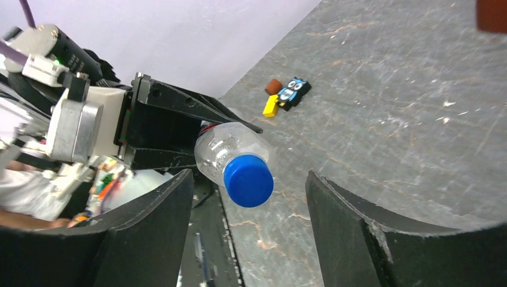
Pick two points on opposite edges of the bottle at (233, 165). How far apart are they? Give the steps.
True size ≈ 4.9 cm
Edge pixels: (217, 184), (259, 137)
Size in pixels = √((259 − 217)² + (184 − 137)²) = 63 px
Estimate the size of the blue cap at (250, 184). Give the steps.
True size ≈ 3.3 cm
Edge pixels: (236, 157), (260, 204)
Size in pixels = √((260 − 236)² + (204 − 157)²) = 53 px
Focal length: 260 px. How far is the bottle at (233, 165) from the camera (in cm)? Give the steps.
Depth = focal length × true size / size in pixels = 260 × 4.9 / 63 = 20.2 cm
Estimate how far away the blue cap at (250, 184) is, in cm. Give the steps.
Depth = focal length × true size / size in pixels = 260 × 3.3 / 53 = 16.2 cm
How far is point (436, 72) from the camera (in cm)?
34.9
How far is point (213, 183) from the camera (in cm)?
53.1
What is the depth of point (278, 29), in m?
0.780
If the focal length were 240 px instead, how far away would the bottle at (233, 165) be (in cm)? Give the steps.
Depth = focal length × true size / size in pixels = 240 × 4.9 / 63 = 18.7 cm
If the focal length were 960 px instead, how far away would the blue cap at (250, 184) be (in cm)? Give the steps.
Depth = focal length × true size / size in pixels = 960 × 3.3 / 53 = 59.8 cm
